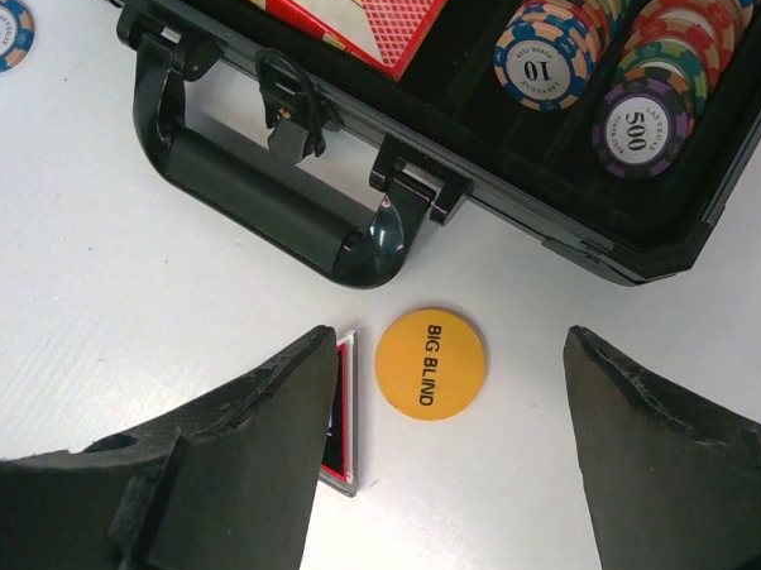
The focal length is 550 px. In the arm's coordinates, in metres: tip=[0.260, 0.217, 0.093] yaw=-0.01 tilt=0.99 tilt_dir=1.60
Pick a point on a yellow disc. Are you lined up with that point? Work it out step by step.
Yellow disc: at (431, 355)
Where the gripper would land if lowered straight down: (465, 331)
Error right in the image: about -0.015 m
Error up in the image: about -0.010 m
Image right, in the arm's axes = (cos(yaw), sin(yaw)) = (cos(-0.01), sin(-0.01)) = (1.000, -0.010)
Image up, in the arm's axes = (-sin(yaw), cos(yaw)) = (0.010, 1.000)
Move = error right * image right + error up * image up = -0.015 * (1.000, -0.010) + (-0.010) * (0.010, 1.000) = (-0.015, -0.010) m
Goal = tip + move = (0.260, 0.217) + (-0.015, -0.010) = (0.245, 0.207) m
Length of the move = sqrt((-0.015)^2 + (-0.010)^2) = 0.018 m
Lined up (within 0.02 m)? 0.018 < 0.02, so yes
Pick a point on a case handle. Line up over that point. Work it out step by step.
Case handle: at (357, 255)
Where the gripper would land if lowered straight down: (465, 331)
Error right in the image: about -0.043 m
Error up in the image: about 0.031 m
Image right, in the arm's axes = (cos(yaw), sin(yaw)) = (cos(-0.01), sin(-0.01)) = (1.000, -0.010)
Image up, in the arm's axes = (-sin(yaw), cos(yaw)) = (0.010, 1.000)
Move = error right * image right + error up * image up = -0.043 * (1.000, -0.010) + 0.031 * (0.010, 1.000) = (-0.043, 0.031) m
Goal = tip + move = (0.260, 0.217) + (-0.043, 0.031) = (0.217, 0.248) m
Length of the move = sqrt((-0.043)^2 + 0.031^2) = 0.053 m
Lined up before the move (within 0.02 m)? 0.053 >= 0.02, so no
